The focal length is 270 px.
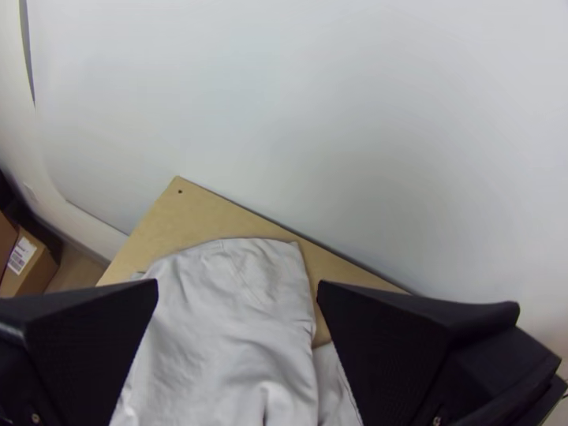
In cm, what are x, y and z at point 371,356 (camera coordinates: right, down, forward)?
(2.7, 4.1, 7.0)

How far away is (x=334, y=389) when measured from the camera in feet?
1.06

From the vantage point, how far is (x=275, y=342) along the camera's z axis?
341mm

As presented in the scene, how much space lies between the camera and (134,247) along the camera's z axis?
0.34 m

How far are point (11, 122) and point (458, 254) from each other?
1138 millimetres

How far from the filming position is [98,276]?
3.226 ft

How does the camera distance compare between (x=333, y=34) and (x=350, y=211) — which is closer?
(x=333, y=34)

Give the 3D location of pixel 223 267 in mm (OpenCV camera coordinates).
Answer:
(-85, 77, 377)

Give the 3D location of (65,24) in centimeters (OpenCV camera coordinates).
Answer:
(-32.9, -31.2, 24.6)

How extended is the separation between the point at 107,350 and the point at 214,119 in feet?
1.10

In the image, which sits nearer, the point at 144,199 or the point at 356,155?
the point at 356,155

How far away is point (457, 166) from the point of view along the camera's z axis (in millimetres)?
304

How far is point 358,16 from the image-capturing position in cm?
21.1

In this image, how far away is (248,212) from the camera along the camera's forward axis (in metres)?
0.45

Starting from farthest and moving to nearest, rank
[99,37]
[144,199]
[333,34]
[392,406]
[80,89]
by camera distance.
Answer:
[144,199] > [80,89] > [99,37] > [333,34] > [392,406]

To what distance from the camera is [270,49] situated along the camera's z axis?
26.0cm

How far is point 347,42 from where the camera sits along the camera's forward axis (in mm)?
235

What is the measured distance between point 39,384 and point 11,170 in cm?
122.4

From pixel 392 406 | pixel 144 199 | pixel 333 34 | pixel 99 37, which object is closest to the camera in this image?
pixel 392 406

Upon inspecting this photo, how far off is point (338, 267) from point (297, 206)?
12.9cm

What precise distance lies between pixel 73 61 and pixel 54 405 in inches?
19.58

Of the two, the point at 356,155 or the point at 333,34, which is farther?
the point at 356,155

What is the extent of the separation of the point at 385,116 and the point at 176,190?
330 mm
